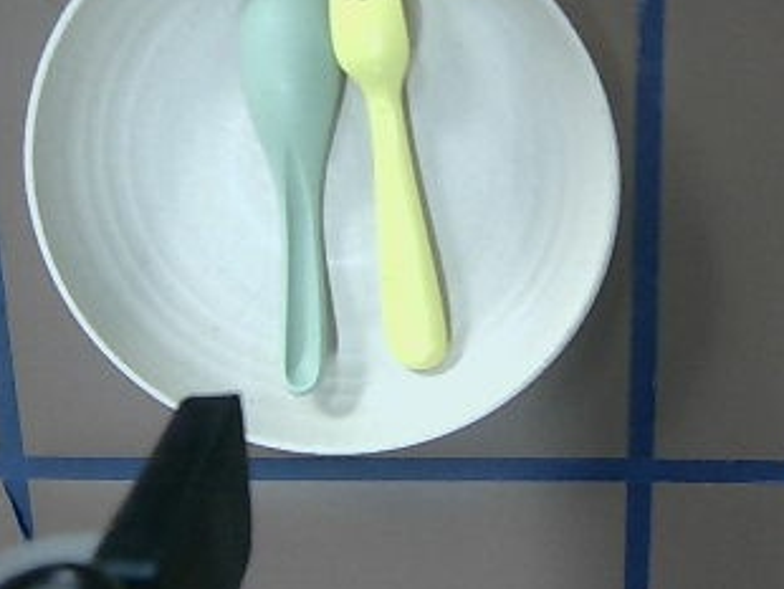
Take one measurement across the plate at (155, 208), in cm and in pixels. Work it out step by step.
Actual size ≈ 19.7 cm
Edge pixels: (45, 46), (598, 283)
Apparent size = sqrt((598 - 45)^2 + (283 - 46)^2) = 602 px
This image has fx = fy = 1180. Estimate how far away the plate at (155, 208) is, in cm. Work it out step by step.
Depth = focal length * actual size / apparent size = 1180 * 19.7 / 602 = 38.6 cm
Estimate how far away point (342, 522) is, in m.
0.455
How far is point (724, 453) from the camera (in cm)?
44.6
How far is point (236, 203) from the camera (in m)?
0.418
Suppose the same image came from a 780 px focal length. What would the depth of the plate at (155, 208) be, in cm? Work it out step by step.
Depth = focal length * actual size / apparent size = 780 * 19.7 / 602 = 25.5 cm
